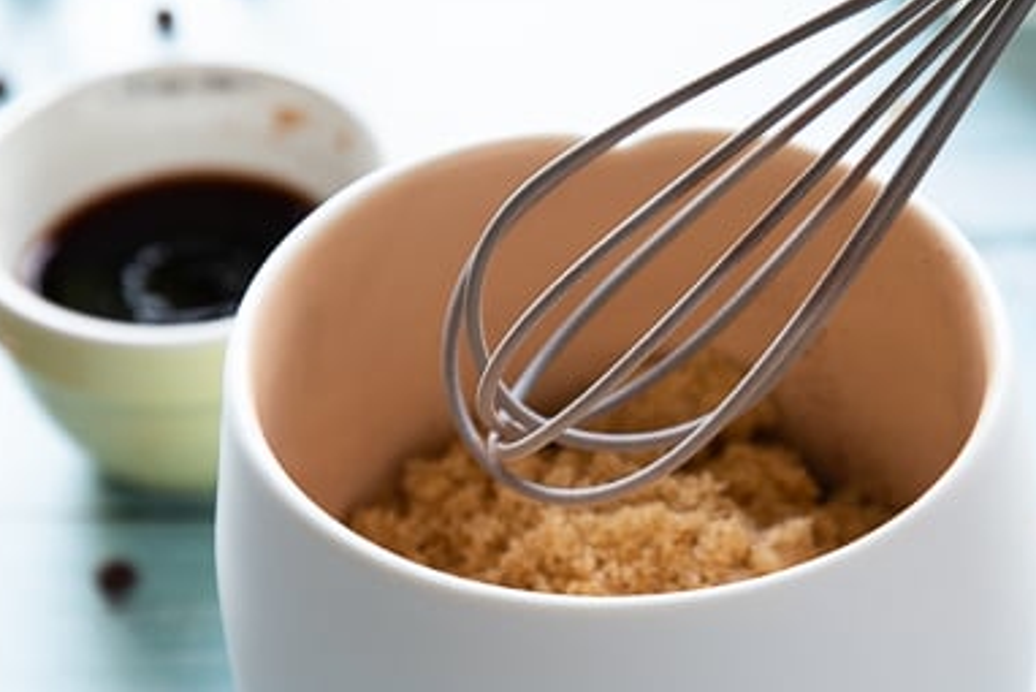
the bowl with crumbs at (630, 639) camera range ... 18 inches
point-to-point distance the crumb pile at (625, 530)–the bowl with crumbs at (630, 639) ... 2 inches
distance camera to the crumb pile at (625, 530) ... 20 inches
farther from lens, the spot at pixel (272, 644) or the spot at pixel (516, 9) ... the spot at pixel (516, 9)
